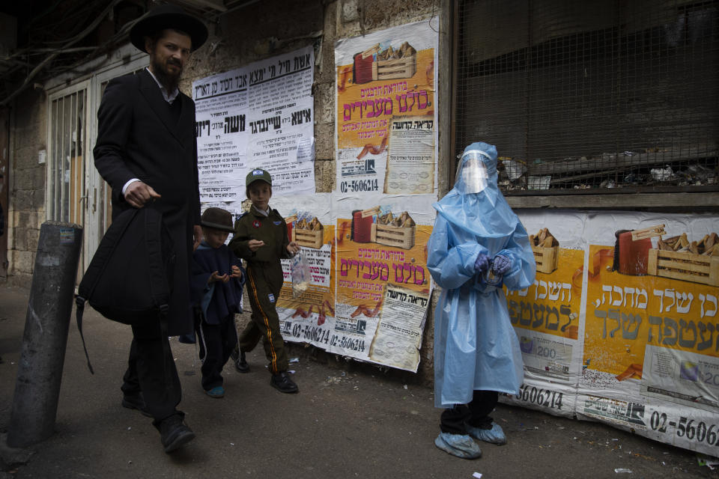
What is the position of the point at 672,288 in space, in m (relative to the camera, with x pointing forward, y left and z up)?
(2.75, -1.76, -0.28)

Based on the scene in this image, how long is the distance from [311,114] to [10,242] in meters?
7.48

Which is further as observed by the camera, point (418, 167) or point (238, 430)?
point (418, 167)

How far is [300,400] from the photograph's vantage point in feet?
11.3

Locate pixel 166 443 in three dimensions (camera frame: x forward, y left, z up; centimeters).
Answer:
(239, 94, -100)

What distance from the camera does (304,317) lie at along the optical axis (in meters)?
4.38

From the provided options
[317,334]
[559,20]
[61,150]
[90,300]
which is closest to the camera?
[90,300]

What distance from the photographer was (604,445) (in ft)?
9.20

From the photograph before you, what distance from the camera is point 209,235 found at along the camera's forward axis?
3.35 m

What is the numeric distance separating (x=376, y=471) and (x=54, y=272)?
2001 mm

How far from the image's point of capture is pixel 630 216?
2.90 meters

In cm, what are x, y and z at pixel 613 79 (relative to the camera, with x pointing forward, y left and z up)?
(310, -161, 101)

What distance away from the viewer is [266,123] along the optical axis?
188 inches

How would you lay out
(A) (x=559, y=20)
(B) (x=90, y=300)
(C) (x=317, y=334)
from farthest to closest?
(C) (x=317, y=334)
(A) (x=559, y=20)
(B) (x=90, y=300)

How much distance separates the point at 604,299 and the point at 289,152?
114 inches

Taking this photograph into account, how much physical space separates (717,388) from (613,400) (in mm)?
525

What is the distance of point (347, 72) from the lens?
4082mm

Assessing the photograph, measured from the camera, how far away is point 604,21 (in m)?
3.12

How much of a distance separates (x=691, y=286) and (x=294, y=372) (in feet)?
9.33

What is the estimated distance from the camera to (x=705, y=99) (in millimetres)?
2799

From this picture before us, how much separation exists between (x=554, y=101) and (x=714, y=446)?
220 cm

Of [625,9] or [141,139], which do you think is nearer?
[141,139]
